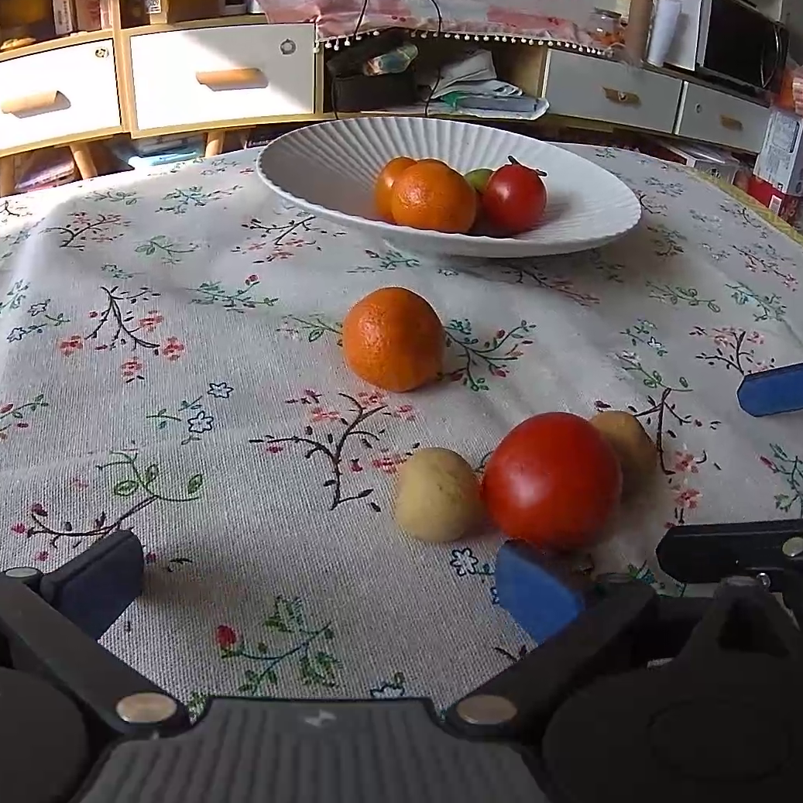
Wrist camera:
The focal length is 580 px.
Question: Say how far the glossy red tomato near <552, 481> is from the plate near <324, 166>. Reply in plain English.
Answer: It comes to 24.1 centimeters.

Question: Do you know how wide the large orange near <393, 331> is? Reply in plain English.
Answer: I'd put it at 3.5 centimeters.

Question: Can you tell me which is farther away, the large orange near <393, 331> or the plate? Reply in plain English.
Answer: It's the plate.

